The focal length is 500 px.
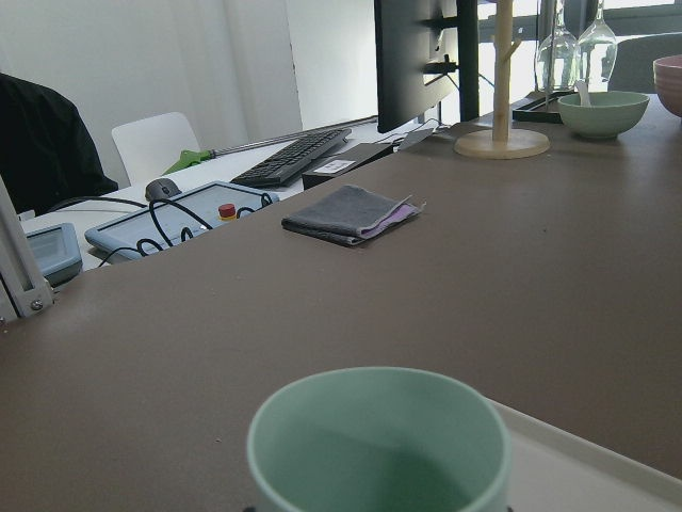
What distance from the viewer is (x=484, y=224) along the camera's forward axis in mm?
548

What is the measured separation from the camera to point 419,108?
0.978 meters

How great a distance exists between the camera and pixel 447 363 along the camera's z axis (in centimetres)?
34.4

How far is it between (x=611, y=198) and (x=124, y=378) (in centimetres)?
54.0

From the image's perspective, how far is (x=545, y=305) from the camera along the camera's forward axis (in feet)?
1.291

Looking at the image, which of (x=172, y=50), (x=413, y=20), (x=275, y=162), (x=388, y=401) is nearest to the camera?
(x=388, y=401)

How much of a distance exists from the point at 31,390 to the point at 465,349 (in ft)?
1.051

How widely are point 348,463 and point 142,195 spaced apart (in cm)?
110.0

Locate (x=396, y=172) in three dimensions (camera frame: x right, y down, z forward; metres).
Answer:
(0.084, -0.131, 0.752)

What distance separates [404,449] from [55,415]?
10.90 inches

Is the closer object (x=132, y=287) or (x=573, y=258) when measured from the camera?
(x=573, y=258)

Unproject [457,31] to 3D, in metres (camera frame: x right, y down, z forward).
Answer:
(0.236, -0.462, 1.006)

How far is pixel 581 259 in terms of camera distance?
1.488 ft

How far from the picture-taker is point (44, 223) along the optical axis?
1.049m

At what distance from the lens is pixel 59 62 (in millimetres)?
2118

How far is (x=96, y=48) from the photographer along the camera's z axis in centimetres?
220.9

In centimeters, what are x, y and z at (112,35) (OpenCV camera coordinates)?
(-103.9, -101.2, 224.1)

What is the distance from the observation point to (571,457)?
261 millimetres

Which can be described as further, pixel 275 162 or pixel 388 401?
pixel 275 162

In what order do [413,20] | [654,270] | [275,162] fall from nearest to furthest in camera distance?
[654,270] < [413,20] < [275,162]

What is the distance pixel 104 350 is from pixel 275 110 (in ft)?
6.978

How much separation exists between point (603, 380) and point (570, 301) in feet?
0.311
